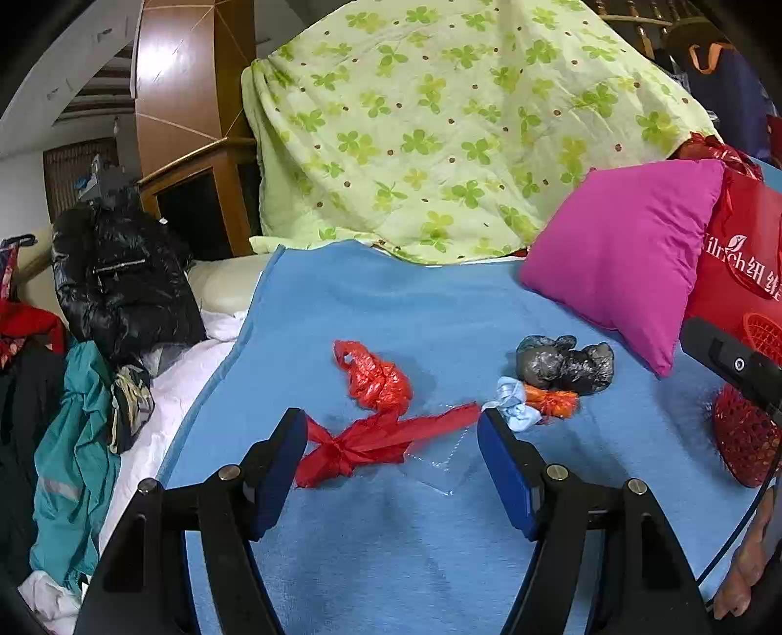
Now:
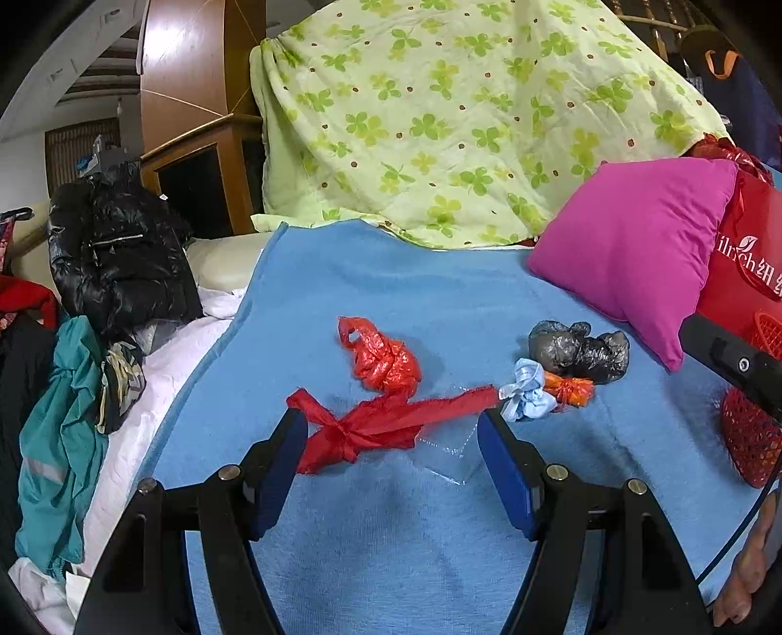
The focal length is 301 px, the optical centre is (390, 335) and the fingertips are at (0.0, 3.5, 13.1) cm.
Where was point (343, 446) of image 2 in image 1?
[339, 462]
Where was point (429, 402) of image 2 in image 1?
[417, 420]
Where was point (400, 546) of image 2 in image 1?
[392, 550]
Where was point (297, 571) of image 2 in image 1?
[298, 575]
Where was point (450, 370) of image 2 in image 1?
[442, 386]
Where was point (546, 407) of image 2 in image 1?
[529, 420]
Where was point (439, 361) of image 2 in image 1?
[431, 378]
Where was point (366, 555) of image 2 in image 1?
[362, 559]
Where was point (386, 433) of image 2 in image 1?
[379, 449]
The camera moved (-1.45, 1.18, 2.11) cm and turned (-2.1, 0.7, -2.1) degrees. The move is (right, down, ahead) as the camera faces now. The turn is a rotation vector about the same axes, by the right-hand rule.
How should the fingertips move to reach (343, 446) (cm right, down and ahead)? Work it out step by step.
Match in image 1: (339, 462)
Lens distortion: too large to triangulate
Depth by eye ≈ 24.2 cm
Right of the camera ≈ -4.0 cm
Down from the camera ≈ 9.5 cm
From the fingertips = (right, down, depth) - fingertips = (-4.0, 9.5, 24.2) - (0.0, 3.5, 13.1) = (-4.0, 6.0, 11.1) cm
If I closed now, would that point be between the fingertips? no
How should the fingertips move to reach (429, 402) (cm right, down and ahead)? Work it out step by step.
Match in image 1: (417, 420)
Lens distortion: small
With the camera's turn undone = (417, 420) rotated by (2.1, -0.7, 2.1) degrees = (410, 409)
Disparity in x = 410 - 429 = -19 px
Pixels from centre = 410 - 390 = 20 px
Depth = (focal length * move right - pixels from centre * move ahead) / disparity = (301 * (-1.45) - 20 * 2.11) / (-19) = (-436.45 - 42.2) / (-19) = -478.65 / (-19) = 25.2 cm
Right of the camera ≈ 3.4 cm
Down from the camera ≈ 5.8 cm
From the fingertips = (right, down, depth) - fingertips = (3.4, 5.8, 25.2) - (0.0, 3.5, 13.1) = (3.4, 2.3, 12.1) cm
If I closed now, would that point be between the fingertips? no
